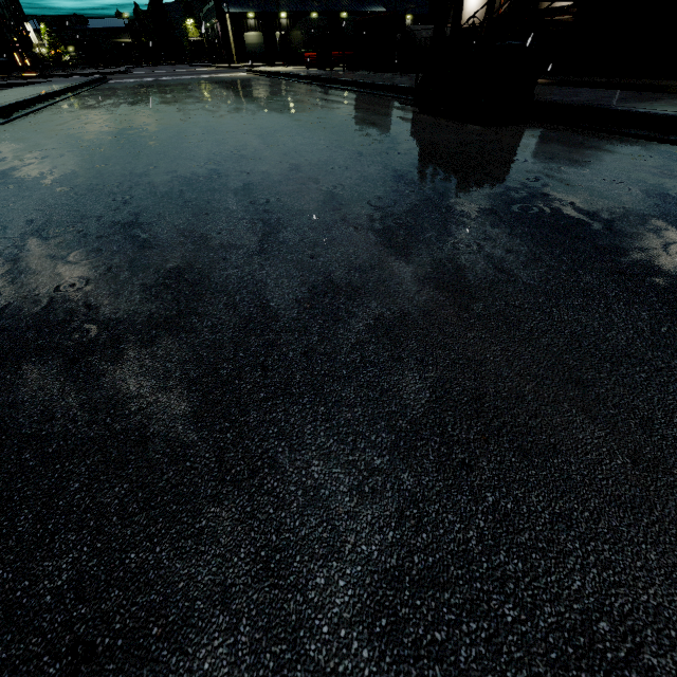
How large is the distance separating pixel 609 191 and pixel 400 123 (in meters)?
4.81

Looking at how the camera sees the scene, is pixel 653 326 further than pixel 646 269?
No

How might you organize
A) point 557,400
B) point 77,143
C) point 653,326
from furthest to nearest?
1. point 77,143
2. point 653,326
3. point 557,400

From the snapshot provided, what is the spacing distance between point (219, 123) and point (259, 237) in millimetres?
6678

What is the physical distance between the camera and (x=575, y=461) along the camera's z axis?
121 cm

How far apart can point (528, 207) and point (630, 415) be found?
93.6 inches

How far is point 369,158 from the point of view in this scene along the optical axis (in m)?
4.73

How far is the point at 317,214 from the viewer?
315cm

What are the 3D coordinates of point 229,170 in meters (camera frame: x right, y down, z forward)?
(-1.44, -2.20, 4.45)

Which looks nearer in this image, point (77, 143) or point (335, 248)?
point (335, 248)

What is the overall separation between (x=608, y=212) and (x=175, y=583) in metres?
3.91

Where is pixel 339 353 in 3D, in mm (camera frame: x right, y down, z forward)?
(3, 76, 1684)

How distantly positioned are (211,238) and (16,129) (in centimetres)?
923

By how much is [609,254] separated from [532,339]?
127 centimetres

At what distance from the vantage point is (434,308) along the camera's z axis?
195cm

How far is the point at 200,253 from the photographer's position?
8.52 ft

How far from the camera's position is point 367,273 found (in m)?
2.28

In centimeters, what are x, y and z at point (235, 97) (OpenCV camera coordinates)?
(-374, -873, 1227)

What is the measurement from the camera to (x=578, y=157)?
4.42 metres

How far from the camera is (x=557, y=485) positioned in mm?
1148

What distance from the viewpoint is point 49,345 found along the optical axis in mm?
1807

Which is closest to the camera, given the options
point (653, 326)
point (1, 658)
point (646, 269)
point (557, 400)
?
point (1, 658)

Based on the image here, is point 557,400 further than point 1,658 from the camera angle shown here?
Yes
